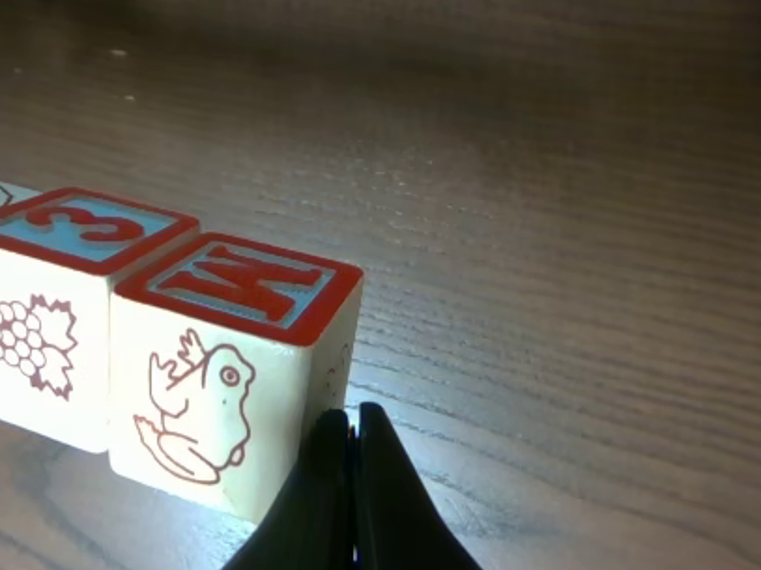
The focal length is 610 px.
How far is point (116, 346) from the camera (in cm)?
8.0
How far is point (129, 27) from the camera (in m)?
0.223
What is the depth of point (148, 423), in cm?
8.1
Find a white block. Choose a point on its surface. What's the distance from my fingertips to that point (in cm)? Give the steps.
Where the fingertips would meet: pixel (335, 457), depth ≈ 9.5 cm
White block: pixel (236, 314), depth ≈ 8.0 cm
Forward = object depth - fingertip depth = 8.0 - 9.5 = -1.5 cm
Right of the fingertips ≈ -1.3 cm
Down from the fingertips ≈ -2.4 cm
Distance = √(forward² + right² + down²) = √((-1.5)² + (-1.3)² + (-2.4)²) = 3.1 cm
